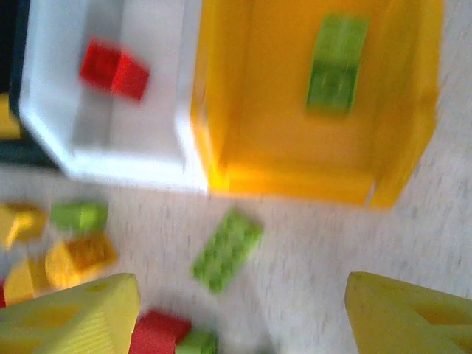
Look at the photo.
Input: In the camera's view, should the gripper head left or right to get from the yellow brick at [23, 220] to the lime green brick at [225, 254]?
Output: right
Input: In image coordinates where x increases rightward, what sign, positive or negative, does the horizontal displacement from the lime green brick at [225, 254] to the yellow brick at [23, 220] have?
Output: negative
